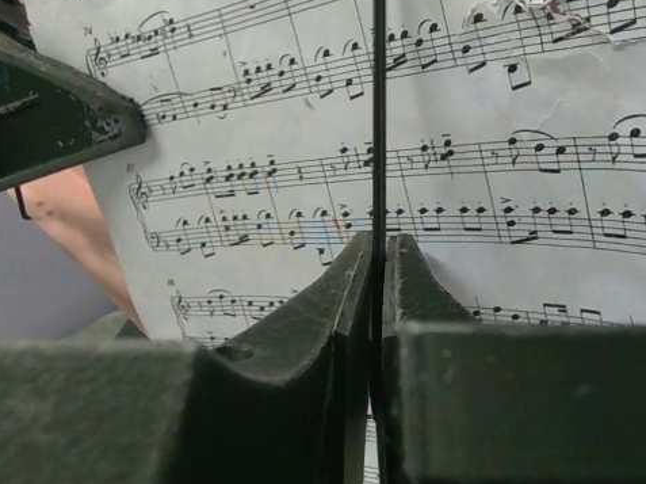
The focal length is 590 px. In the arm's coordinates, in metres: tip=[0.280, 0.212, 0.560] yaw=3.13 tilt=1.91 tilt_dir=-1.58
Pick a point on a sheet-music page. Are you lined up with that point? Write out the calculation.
Sheet-music page: pixel (593, 155)
Where the gripper would land if lowered straight down: (384, 246)
Gap right in the picture: about 0.045 m
Gap up in the picture: about -0.010 m (measured in the arm's xy plane; from this camera angle, the point appears above the landing spot)
Picture right, in the arm's axes = (cos(yaw), sin(yaw)) = (cos(3.13), sin(3.13)) = (-1.000, 0.012)
Picture up, in the arm's axes = (-sin(yaw), cos(yaw)) = (-0.012, -1.000)
Move = gap right * picture right + gap up * picture up = 0.045 * (-1.000, 0.012) + (-0.010) * (-0.012, -1.000) = (-0.045, 0.011) m
New position = tip + move = (0.280, 0.212) + (-0.045, 0.011) = (0.235, 0.223) m
Distance to move = sqrt((-0.045)^2 + 0.011^2) = 0.046 m
Lined up (within 0.02 m)? 0.046 >= 0.02, so no
